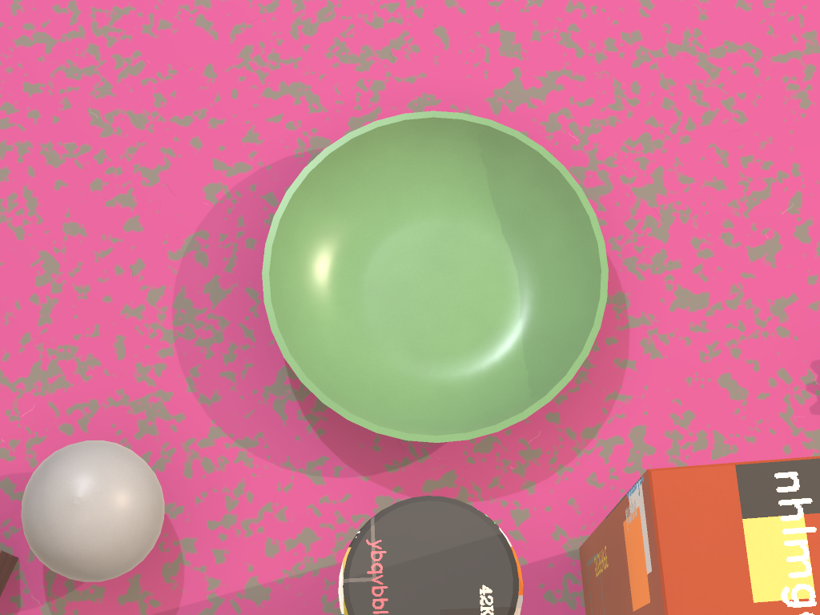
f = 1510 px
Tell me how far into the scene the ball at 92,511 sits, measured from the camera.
58.2 cm
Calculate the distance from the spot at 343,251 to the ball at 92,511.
16.0 cm
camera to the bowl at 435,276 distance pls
66.0 cm
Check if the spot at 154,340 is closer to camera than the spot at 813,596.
no
